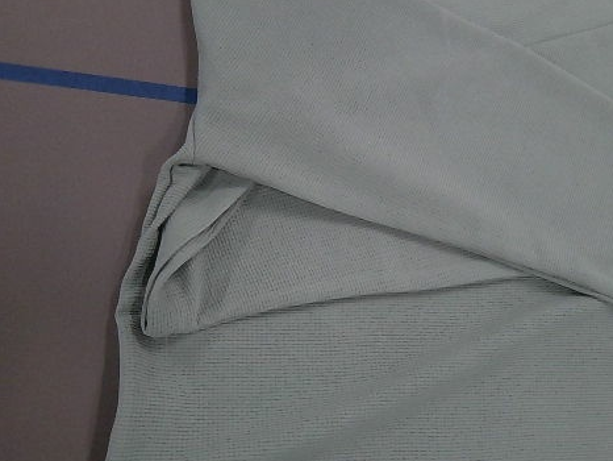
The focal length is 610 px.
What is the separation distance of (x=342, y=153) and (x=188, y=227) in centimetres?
10.4

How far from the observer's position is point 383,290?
1.160 ft

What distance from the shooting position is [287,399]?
32.5 centimetres

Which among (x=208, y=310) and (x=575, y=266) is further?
(x=575, y=266)

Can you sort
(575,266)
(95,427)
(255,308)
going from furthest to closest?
(575,266) → (255,308) → (95,427)

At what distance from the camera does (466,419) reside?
34.4 centimetres

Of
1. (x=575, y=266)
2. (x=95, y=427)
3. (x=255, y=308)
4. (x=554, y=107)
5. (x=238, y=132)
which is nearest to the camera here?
(x=95, y=427)

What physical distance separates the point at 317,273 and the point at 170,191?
93mm

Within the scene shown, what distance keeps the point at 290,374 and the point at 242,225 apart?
8.7cm

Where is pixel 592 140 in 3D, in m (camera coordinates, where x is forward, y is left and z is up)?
(0.415, -0.197, 0.062)

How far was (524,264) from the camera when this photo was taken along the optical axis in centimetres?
37.4

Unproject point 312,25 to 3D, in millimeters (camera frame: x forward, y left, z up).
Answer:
(396, -4, 130)

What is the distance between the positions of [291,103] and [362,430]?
195 millimetres

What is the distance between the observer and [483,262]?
37.3cm

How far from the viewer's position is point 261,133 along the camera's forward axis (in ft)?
1.187

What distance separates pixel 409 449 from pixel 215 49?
25.9cm

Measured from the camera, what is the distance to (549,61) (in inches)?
16.76

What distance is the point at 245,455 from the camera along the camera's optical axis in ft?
1.024

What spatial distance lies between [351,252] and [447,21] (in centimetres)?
18.0

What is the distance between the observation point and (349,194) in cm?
36.4

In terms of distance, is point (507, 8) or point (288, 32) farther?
point (507, 8)

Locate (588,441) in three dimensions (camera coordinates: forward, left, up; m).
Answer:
(0.356, -0.169, -0.127)

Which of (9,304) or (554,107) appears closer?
(9,304)
